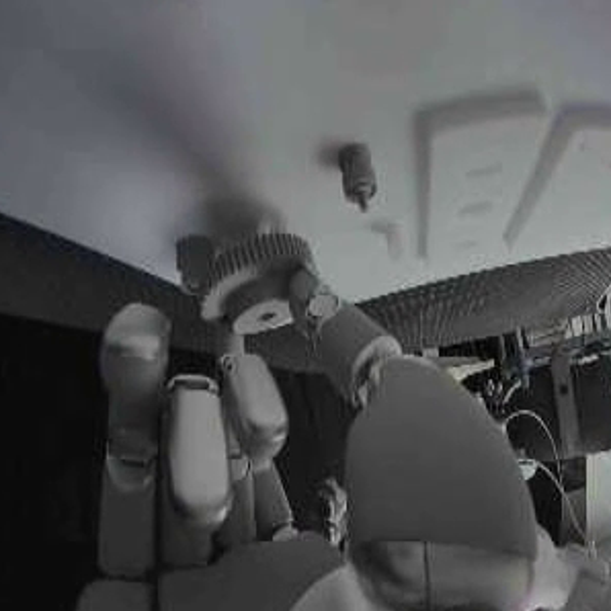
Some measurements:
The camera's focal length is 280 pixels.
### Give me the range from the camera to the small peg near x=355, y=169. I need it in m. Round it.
0.10 m.

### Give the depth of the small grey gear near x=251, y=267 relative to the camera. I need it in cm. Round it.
11 cm.

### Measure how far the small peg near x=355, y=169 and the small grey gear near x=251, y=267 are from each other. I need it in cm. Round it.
5 cm.

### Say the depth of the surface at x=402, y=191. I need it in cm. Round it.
13 cm.

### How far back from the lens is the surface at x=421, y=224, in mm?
157 mm.

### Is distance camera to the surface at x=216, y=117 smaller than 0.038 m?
No.

